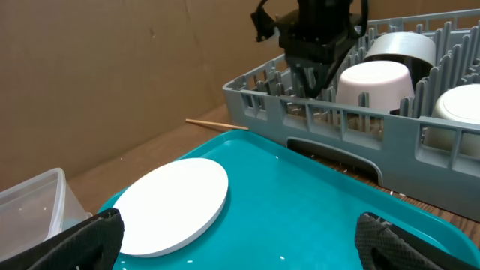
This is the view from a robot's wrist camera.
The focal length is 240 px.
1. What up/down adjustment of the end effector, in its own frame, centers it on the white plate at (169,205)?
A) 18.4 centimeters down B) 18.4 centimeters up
A
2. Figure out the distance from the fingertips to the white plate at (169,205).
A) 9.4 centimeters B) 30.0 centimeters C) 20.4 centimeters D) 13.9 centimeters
B
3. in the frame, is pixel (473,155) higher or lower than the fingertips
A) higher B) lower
A
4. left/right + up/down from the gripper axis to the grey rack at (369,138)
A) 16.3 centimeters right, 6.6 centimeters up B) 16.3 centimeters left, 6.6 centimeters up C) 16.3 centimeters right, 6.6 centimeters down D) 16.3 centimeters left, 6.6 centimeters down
C
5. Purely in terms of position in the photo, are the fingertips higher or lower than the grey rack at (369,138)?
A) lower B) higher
A
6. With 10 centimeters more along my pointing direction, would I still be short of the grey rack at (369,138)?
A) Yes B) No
A
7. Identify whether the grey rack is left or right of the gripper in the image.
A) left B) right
B
